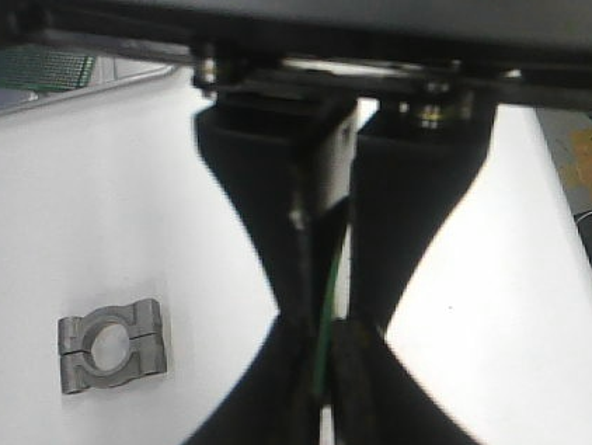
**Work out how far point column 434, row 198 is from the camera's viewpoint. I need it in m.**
0.121 meters

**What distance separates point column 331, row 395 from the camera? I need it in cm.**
12.1 centimeters

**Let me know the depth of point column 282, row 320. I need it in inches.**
4.4 inches

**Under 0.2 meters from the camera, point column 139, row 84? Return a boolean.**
False

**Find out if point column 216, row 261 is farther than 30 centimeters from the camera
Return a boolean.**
True

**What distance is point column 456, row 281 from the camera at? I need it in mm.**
338 millimeters

